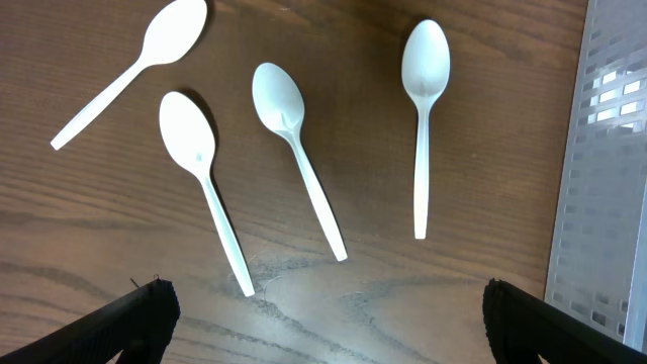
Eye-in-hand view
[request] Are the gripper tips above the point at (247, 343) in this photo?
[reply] Yes.
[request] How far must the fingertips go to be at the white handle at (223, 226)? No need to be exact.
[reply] 0.18 meters.
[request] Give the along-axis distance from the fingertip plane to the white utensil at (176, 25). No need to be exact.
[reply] 0.21 meters.
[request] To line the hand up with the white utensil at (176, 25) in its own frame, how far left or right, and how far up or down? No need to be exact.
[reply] 0.12 meters left, 0.07 meters up.
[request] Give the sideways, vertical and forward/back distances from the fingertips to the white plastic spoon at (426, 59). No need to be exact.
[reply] 0.08 meters right, 0.05 meters up, 0.20 meters forward.
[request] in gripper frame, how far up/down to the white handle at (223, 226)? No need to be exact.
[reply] 0.07 meters down.
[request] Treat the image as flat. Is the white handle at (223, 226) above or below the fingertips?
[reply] Above.
